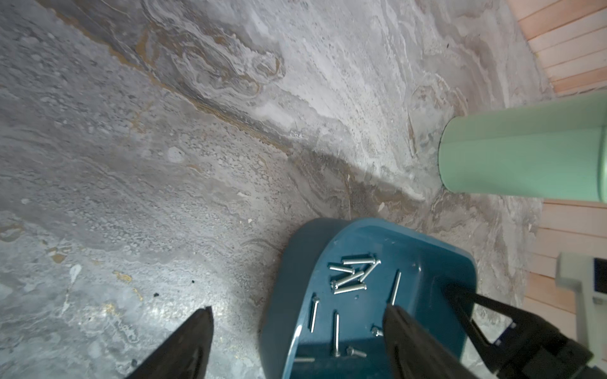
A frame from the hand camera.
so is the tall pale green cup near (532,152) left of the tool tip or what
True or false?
false
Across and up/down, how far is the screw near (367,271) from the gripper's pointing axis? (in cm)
right: 7.8cm / down: 9.2cm
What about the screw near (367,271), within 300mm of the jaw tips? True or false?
true
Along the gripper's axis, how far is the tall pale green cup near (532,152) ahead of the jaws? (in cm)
14.7cm
